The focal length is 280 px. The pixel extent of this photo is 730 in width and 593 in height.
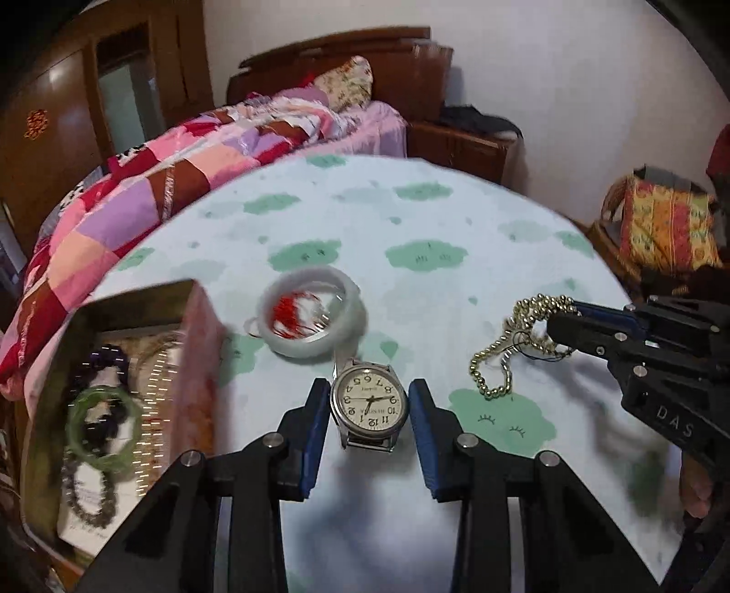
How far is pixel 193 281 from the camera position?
165 millimetres

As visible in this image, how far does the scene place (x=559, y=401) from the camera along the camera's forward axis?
0.468ft

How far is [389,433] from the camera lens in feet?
0.351

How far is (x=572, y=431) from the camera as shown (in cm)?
12.7

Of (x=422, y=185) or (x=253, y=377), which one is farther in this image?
(x=422, y=185)

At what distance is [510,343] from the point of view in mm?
173

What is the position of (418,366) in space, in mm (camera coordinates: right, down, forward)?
(31, 32, 169)

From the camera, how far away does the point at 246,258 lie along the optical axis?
9.65 inches

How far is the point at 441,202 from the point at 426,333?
0.599 feet

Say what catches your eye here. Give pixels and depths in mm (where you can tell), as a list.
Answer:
- tin [200, 365]: 143 mm
- bangle [313, 324]
- watch [368, 405]: 113 mm

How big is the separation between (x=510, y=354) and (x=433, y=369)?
0.055 metres

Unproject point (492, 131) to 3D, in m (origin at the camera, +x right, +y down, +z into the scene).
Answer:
(0.602, -0.886, 1.050)

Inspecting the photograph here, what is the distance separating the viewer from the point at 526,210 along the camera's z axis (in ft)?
0.927

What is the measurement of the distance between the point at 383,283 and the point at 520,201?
9.10 inches

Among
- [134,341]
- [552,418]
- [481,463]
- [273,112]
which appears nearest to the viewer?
[481,463]

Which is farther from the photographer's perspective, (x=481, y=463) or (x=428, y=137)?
(x=428, y=137)

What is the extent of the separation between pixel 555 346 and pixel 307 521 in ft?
0.562

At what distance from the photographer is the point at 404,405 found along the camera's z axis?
4.49 inches
